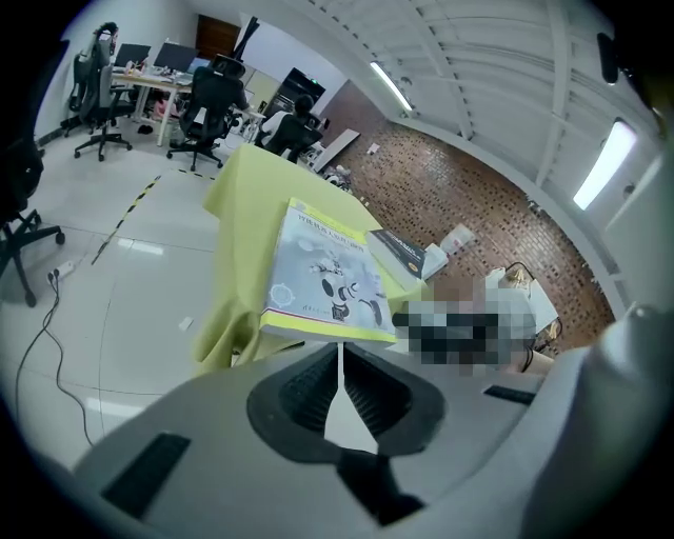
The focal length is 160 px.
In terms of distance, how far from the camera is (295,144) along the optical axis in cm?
165.5

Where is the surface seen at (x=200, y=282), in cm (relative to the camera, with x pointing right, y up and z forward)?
(-96.0, -9.2, 87.3)

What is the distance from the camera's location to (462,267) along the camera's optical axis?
227.1 cm

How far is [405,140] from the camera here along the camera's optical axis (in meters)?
3.245

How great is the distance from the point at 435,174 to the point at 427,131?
1.438 meters

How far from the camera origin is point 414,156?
306.9cm

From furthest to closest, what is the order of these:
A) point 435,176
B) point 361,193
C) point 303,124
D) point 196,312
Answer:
point 361,193 → point 435,176 → point 303,124 → point 196,312

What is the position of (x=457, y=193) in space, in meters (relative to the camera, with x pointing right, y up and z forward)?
(2.157, 1.422, 2.419)

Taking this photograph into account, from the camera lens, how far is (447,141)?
256.1 cm

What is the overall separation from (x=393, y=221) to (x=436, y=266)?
1413mm

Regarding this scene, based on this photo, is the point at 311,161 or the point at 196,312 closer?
the point at 196,312

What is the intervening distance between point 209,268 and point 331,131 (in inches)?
282.01

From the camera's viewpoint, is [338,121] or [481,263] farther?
[338,121]

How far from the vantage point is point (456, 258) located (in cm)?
235.8

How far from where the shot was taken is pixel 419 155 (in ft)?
9.794

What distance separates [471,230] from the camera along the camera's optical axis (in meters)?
2.231

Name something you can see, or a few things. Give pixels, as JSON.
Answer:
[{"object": "yellow book", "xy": [321, 275]}]

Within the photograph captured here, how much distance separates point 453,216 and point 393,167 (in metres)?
1.951
